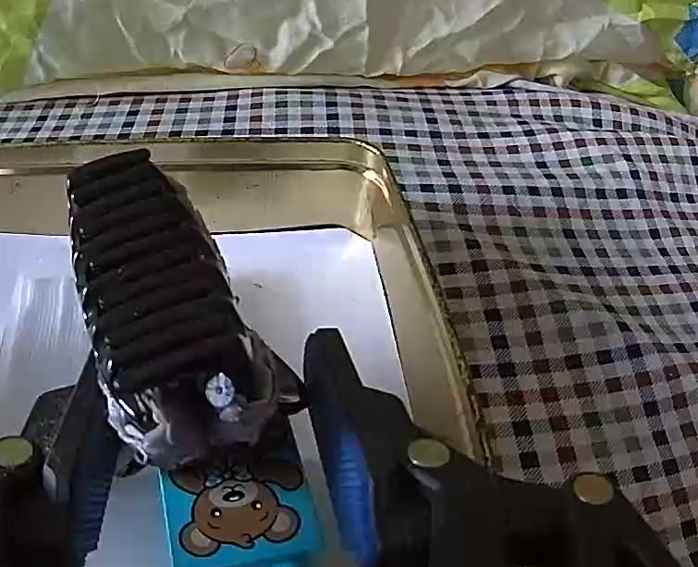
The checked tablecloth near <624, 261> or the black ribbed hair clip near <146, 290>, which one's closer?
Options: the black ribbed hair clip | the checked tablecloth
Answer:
the black ribbed hair clip
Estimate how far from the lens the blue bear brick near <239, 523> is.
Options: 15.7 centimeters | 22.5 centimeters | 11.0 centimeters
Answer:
11.0 centimeters
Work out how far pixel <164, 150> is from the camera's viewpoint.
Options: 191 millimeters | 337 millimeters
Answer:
191 millimeters
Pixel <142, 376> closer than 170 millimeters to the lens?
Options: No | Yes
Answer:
Yes
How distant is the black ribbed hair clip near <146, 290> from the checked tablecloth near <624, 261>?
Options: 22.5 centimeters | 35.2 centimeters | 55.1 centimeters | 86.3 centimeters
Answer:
22.5 centimeters
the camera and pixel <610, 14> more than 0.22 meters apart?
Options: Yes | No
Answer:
Yes
